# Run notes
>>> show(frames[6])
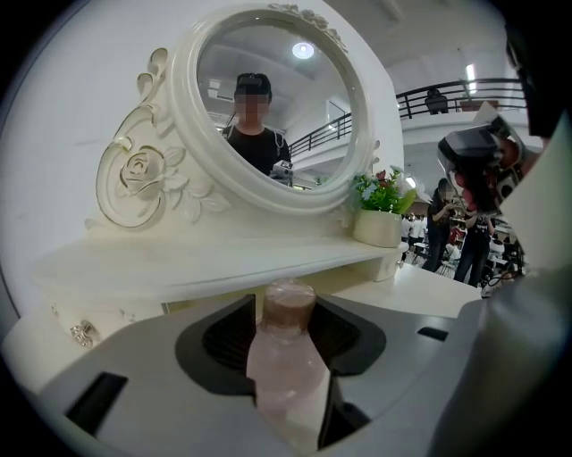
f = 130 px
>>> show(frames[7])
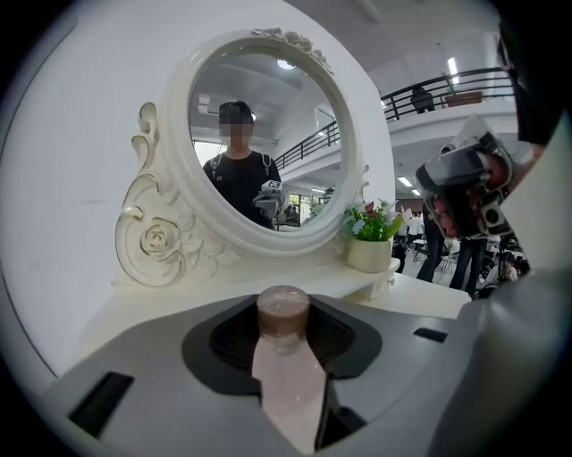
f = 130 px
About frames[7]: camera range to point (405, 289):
34.8 centimetres
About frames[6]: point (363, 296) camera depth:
23.3 centimetres
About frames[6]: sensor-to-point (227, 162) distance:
17.3 centimetres
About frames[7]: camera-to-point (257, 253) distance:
25.8 centimetres
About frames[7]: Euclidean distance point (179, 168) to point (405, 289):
67.6 centimetres
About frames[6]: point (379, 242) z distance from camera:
26.5 centimetres
